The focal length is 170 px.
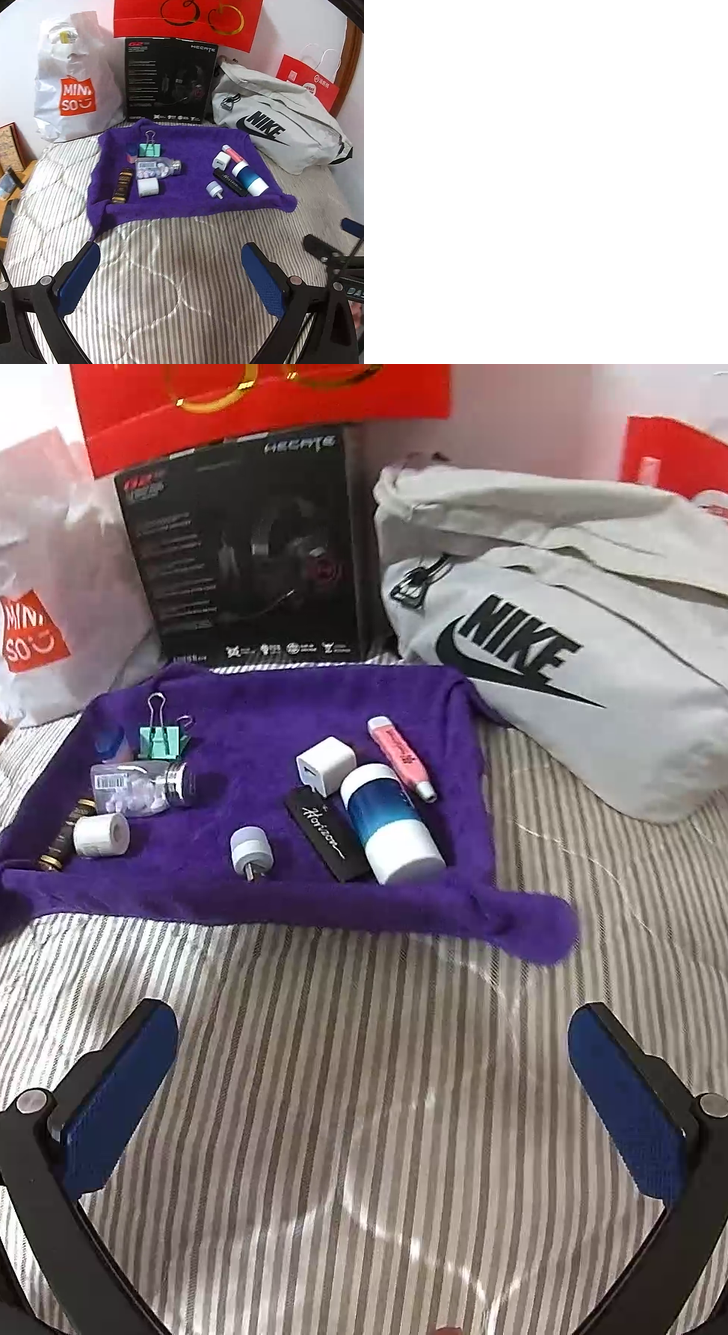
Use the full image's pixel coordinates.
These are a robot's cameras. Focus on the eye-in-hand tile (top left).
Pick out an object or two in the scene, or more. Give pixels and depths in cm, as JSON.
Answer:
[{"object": "grey bag", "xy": [280, 124], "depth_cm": 34.7}, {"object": "purple towel", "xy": [191, 201], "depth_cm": 25.7}, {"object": "white cylinder", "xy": [148, 187], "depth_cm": 27.4}, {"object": "white shopping bag", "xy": [74, 91], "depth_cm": 26.5}, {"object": "dark gold-patterned tube", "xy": [122, 184], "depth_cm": 28.9}, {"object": "black headset box", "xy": [170, 80], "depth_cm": 36.1}]

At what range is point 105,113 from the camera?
0.358m

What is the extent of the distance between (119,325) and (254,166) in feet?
1.259

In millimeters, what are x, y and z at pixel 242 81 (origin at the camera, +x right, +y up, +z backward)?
(140, 231, -337)

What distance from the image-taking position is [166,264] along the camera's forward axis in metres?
0.226

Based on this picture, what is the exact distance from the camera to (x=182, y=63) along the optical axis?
0.331 m

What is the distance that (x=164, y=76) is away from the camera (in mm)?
352

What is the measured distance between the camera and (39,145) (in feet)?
1.681

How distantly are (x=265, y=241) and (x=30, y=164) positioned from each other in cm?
84.9

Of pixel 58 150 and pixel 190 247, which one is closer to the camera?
pixel 190 247

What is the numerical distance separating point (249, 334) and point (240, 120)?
1.454 feet

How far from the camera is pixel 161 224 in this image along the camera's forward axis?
266mm

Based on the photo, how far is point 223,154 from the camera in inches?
13.81

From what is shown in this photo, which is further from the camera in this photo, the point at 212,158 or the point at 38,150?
the point at 38,150

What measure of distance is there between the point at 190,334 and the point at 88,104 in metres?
0.440

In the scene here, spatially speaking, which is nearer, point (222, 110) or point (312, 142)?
point (312, 142)

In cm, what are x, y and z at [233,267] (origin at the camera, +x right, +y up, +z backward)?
(8.0, -12.7, -23.1)

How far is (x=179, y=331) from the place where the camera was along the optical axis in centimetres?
16.4
